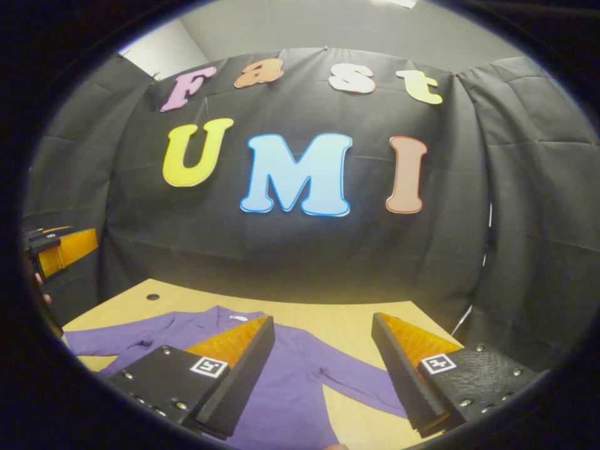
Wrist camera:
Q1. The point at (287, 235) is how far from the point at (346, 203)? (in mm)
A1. Roughly 142 mm

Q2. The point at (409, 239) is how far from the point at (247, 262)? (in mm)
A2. Roughly 370 mm

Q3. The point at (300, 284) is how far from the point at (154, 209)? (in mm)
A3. Roughly 401 mm

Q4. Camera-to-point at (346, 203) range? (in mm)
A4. Roughly 390 mm

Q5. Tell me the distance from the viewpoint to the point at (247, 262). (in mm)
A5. Roughly 425 mm

